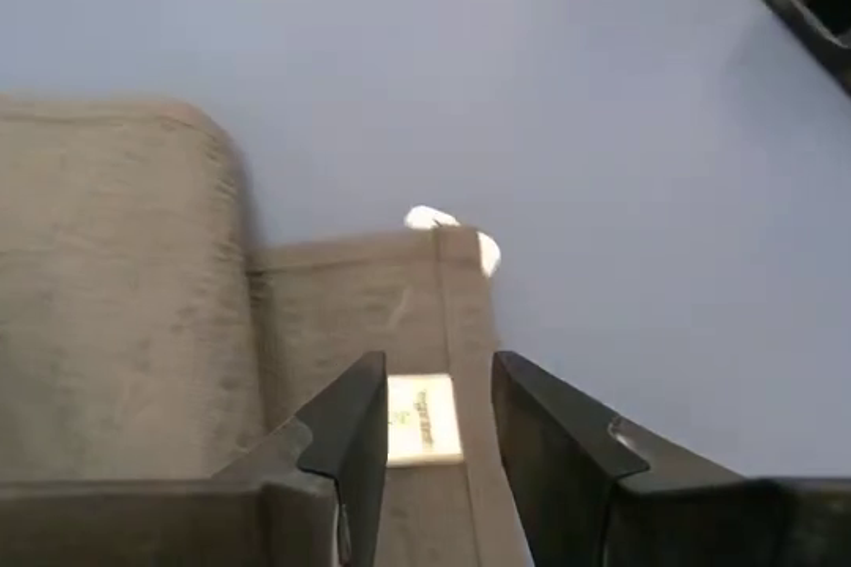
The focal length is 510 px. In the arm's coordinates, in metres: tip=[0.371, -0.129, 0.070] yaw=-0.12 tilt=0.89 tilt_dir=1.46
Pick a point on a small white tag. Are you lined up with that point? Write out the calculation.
Small white tag: at (423, 421)
Going straight down, the gripper lands at: (428, 441)
Error right in the picture ≈ -0.002 m
Error up in the picture ≈ 0.007 m
Picture right, in the arm's axes = (cos(yaw), sin(yaw)) = (cos(-0.12), sin(-0.12)) = (0.993, -0.120)
Picture up, in the arm's axes = (-sin(yaw), cos(yaw)) = (0.120, 0.993)
Move = error right × picture right + error up × picture up = -0.002 × (0.993, -0.120) + 0.007 × (0.120, 0.993) = (-0.001, 0.007) m
Goal = tip + move = (0.371, -0.129) + (-0.001, 0.007) = (0.370, -0.122) m
Length of the move = √((-0.001)² + 0.007²) = 0.007 m
Lined up (within 0.02 m)? 0.007 < 0.02, so yes
